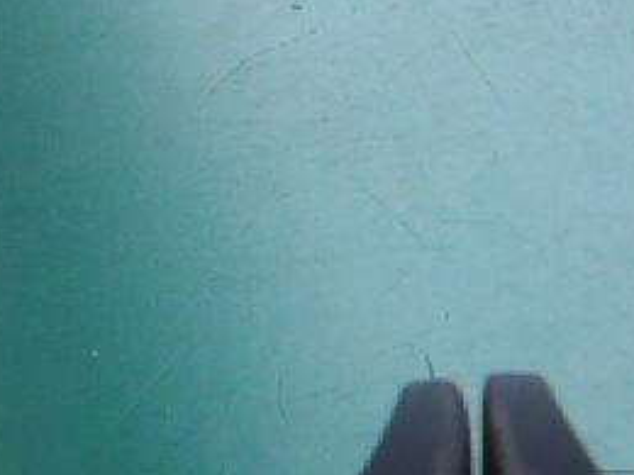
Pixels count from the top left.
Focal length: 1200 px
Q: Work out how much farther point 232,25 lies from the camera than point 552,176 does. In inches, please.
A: 2.1in
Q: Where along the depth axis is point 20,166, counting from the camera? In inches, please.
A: 14.0in
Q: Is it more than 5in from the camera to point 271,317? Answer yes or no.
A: yes
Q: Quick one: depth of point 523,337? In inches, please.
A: 11.7in
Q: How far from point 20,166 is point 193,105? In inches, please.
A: 2.0in
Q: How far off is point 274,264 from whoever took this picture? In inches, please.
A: 12.7in
